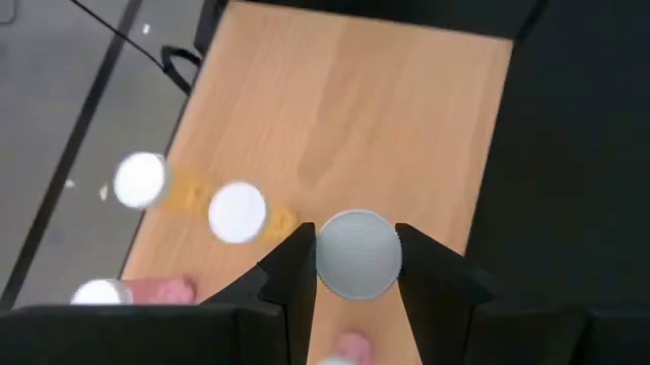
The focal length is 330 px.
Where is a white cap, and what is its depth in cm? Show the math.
Pixel: (238, 214)
Edge pixels: (237, 183), (237, 242)
Size in the image = 242 - 183 = 59 px
Actual size: about 2.5 cm
Distance from the camera = focal length * actual size / size in the image = 330 * 2.5 / 59 = 14.0 cm
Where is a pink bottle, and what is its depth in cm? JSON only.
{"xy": [118, 288], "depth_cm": 14.1}
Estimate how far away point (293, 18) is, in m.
0.226
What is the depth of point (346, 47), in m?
0.215
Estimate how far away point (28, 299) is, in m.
1.187
